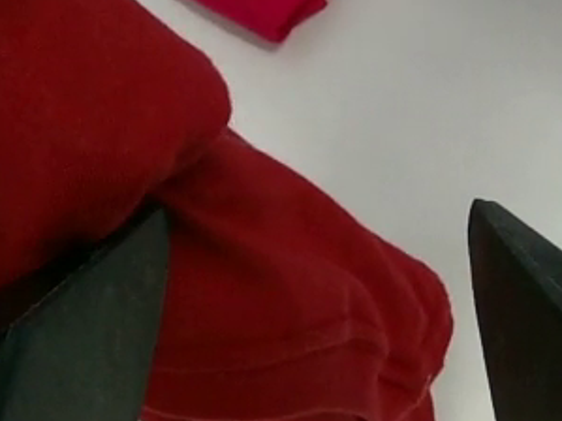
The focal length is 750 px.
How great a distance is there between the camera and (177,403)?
171mm

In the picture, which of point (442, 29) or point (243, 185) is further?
point (442, 29)

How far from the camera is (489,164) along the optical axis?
55.7 centimetres

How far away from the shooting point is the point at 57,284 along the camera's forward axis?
10.3cm

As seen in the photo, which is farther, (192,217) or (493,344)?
(192,217)

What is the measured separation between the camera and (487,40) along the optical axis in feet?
1.967

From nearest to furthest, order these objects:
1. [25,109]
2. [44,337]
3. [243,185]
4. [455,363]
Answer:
[44,337]
[25,109]
[243,185]
[455,363]

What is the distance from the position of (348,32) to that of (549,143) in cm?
19.8

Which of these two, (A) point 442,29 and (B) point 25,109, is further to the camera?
(A) point 442,29

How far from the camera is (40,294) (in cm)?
10.1

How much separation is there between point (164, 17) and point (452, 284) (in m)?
0.364

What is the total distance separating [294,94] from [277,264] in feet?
1.541

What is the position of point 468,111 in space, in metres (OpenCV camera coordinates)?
(0.150, -0.078, 0.578)

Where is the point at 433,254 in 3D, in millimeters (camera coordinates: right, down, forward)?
(111, 32, 541)

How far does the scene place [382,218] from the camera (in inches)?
22.06

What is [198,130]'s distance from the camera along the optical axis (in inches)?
5.22

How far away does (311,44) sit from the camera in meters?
0.639

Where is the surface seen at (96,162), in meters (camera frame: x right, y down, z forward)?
(-0.029, -0.008, 0.119)

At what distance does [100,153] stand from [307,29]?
55.0 centimetres

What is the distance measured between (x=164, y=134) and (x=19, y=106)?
0.023 metres

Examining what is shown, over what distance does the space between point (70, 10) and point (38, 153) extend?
0.023m

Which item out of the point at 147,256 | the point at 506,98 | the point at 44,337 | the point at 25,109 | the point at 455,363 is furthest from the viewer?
the point at 506,98

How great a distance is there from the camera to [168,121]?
4.96 inches
